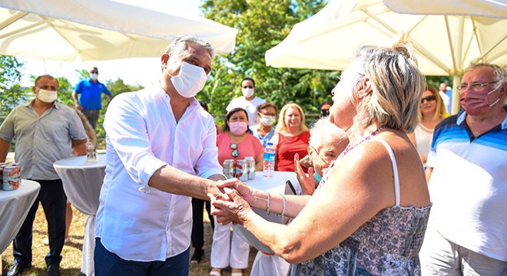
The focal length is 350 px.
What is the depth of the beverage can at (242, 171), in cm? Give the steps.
Edge pixels: (241, 159), (242, 181)
Real size ~ 21.6 cm
Apparent size = sqrt((242 - 241)**2 + (181 - 159)**2) = 22 px
Depth = focal length * real size / apparent size = 350 * 21.6 / 22 = 343.6 cm
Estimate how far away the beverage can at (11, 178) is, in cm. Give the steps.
Edge pixels: (10, 163), (10, 190)
Real size ~ 21.8 cm
Apparent size = 190 - 163 = 27 px
Depth = focal length * real size / apparent size = 350 * 21.8 / 27 = 282.6 cm
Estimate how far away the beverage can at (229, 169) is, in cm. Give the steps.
Edge pixels: (228, 159), (228, 179)
Real size ~ 19.9 cm
Apparent size = 179 - 159 = 20 px
Depth = focal length * real size / apparent size = 350 * 19.9 / 20 = 348.2 cm
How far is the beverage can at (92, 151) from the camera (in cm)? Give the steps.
Edge pixels: (90, 142), (90, 161)
Real size ~ 22.5 cm
Apparent size = 161 - 142 = 19 px
Depth = focal length * real size / apparent size = 350 * 22.5 / 19 = 414.5 cm
